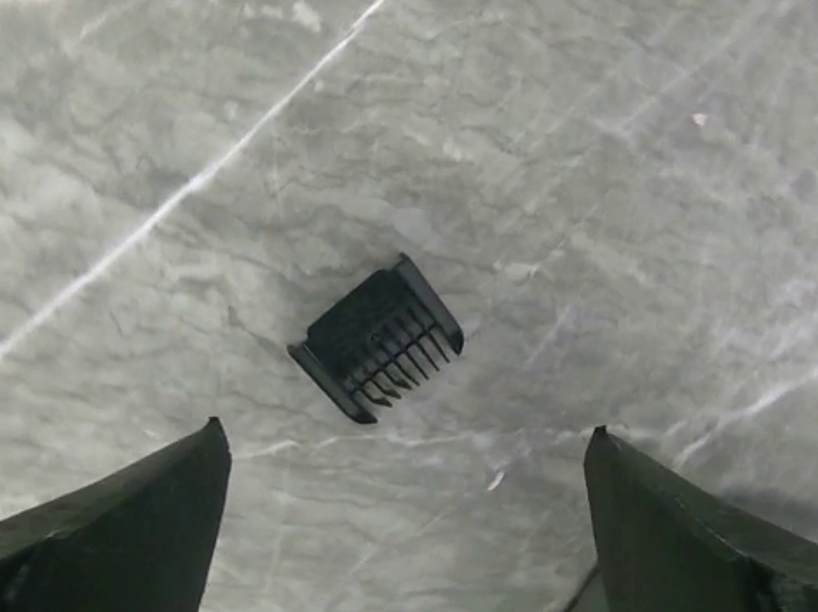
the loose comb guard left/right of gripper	left
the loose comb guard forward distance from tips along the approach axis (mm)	70
